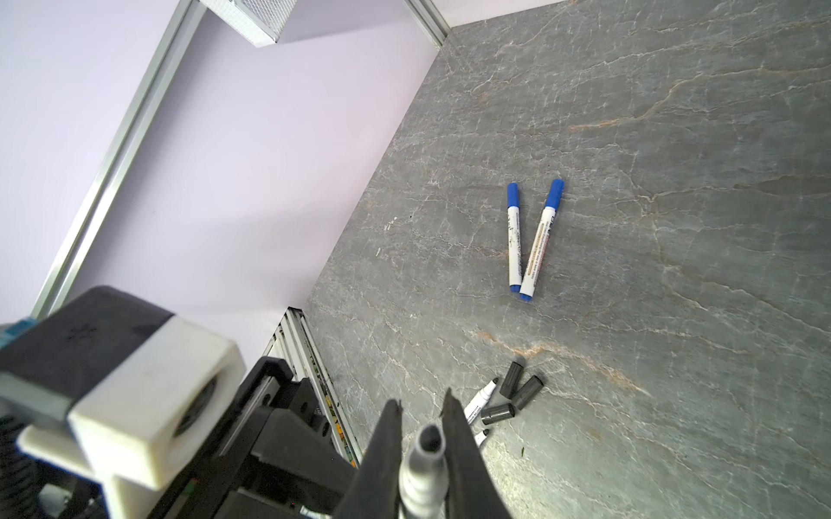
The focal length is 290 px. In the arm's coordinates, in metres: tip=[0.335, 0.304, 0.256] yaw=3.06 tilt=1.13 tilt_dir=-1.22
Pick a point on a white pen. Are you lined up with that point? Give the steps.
White pen: at (541, 240)
Where the gripper would land if lowered straight down: (601, 415)
Gap right in the image ≈ -0.014 m
Gap up in the image ≈ 0.164 m
Image right, in the arm's axes = (cos(yaw), sin(yaw)) = (cos(3.06), sin(3.06)) = (-0.997, 0.082)
Image up, in the arm's axes = (-sin(yaw), cos(yaw)) = (-0.082, -0.997)
Move = gap right × image right + gap up × image up = -0.014 × (-0.997, 0.082) + 0.164 × (-0.082, -0.997) = (0.001, -0.165) m
Goal = tip + move = (0.335, 0.304) + (0.001, -0.165) = (0.336, 0.139) m
Length of the move = √(0.001² + (-0.165)²) = 0.165 m
Lined up (within 0.02 m)? 0.165 ≥ 0.02, so no
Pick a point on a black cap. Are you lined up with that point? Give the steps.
Black cap: at (532, 386)
Where the gripper would land if lowered straight down: (601, 415)
Gap right in the image ≈ -0.052 m
Gap up in the image ≈ 0.024 m
Image right, in the arm's axes = (cos(yaw), sin(yaw)) = (cos(3.06), sin(3.06)) = (-0.997, 0.082)
Image up, in the arm's axes = (-sin(yaw), cos(yaw)) = (-0.082, -0.997)
Move = gap right × image right + gap up × image up = -0.052 × (-0.997, 0.082) + 0.024 × (-0.082, -0.997) = (0.050, -0.028) m
Goal = tip + move = (0.335, 0.304) + (0.050, -0.028) = (0.385, 0.276) m
Length of the move = √(0.050² + (-0.028)²) = 0.057 m
Lined up (within 0.02 m)? 0.057 ≥ 0.02, so no
